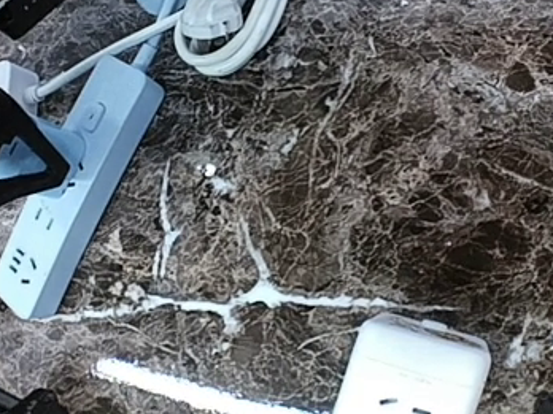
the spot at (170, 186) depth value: 32.2 centimeters
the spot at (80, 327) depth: 33.2 centimeters
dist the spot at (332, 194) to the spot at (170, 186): 9.9 centimeters
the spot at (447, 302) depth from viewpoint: 26.1 centimeters
